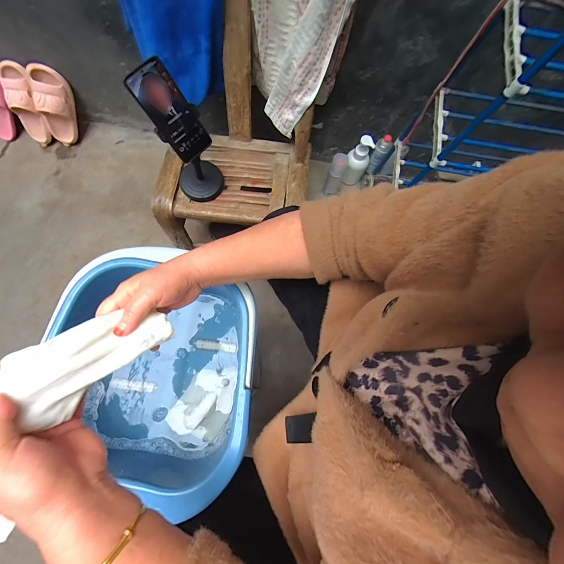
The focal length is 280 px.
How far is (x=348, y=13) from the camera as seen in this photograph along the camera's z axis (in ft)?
1.83

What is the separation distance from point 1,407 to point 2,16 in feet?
3.68

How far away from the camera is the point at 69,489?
211 mm

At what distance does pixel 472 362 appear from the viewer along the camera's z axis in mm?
196

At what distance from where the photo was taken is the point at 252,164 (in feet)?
2.54

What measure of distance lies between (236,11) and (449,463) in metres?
0.77

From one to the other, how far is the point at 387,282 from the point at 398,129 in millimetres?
893

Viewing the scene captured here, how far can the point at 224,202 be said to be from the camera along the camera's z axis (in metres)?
0.74

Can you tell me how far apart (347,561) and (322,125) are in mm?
1031

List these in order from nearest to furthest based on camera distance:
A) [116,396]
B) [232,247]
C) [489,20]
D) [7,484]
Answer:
[7,484]
[232,247]
[116,396]
[489,20]

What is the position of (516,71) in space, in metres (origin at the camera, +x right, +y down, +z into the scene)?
(0.401, -0.360, 0.479)

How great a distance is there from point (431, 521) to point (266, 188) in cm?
73.7

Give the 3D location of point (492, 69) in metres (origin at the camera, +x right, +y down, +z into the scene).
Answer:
(0.547, -0.553, 0.727)

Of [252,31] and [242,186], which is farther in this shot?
[242,186]

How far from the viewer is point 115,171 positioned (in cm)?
101.6

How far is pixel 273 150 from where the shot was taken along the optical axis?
2.570 ft

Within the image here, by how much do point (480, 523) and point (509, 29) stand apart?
29.45 inches

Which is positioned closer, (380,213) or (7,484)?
(7,484)

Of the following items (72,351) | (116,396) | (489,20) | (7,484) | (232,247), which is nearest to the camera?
(7,484)

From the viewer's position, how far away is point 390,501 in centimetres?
14.3

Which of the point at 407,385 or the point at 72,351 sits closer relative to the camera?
the point at 407,385

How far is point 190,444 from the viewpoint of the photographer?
0.47 m

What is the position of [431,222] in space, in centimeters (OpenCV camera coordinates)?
(13.4, -5.3, 25.2)
